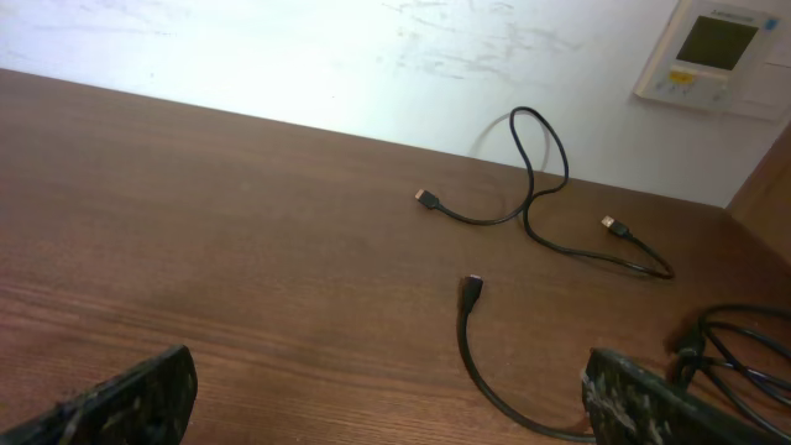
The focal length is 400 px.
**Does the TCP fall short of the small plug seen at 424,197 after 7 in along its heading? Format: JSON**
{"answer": true}

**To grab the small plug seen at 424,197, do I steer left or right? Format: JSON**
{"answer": "right"}

